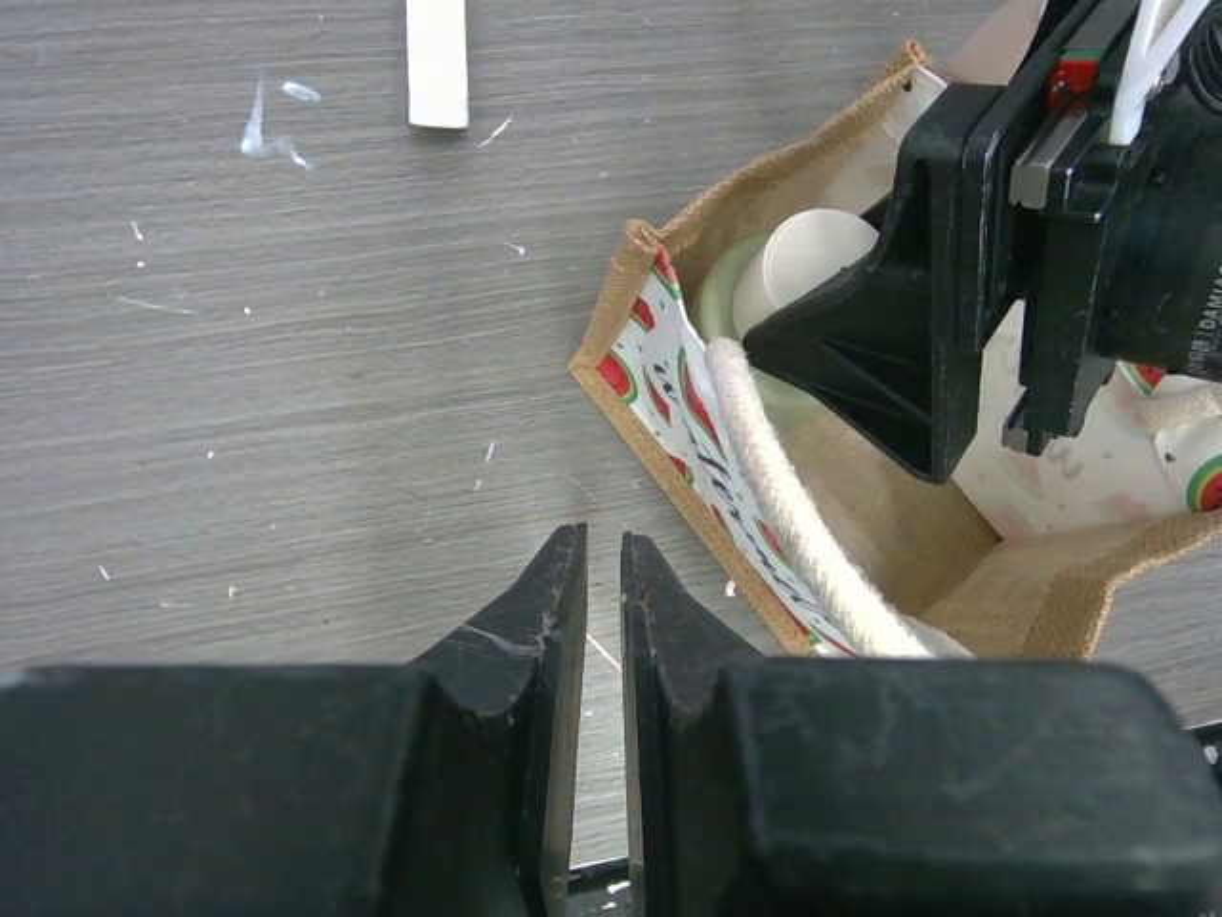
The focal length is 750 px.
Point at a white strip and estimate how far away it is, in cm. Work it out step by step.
Pixel: (447, 85)
Endpoints: (407, 65), (466, 63)
Size in pixels = sqrt((466 - 407)**2 + (65 - 63)**2) = 59 px
Real size ~ 2.9 cm
Distance from the camera = focal length * real size / size in pixels = 750 * 2.9 / 59 = 36.9 cm
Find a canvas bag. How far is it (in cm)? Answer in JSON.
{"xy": [909, 562], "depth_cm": 38.8}
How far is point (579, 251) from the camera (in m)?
0.39
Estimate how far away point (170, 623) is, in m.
0.34
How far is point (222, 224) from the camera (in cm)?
37.1
